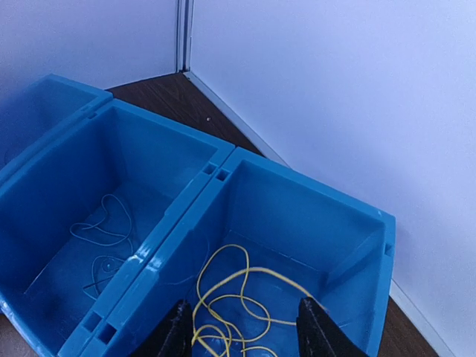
need to line the fingers up with the blue bin at (128, 152), which way, left or right?
That's left.
Would moving the gripper 0.31 m in its pointing direction leave it still before the blue bin at (128, 152)? Reply YES or NO.
NO
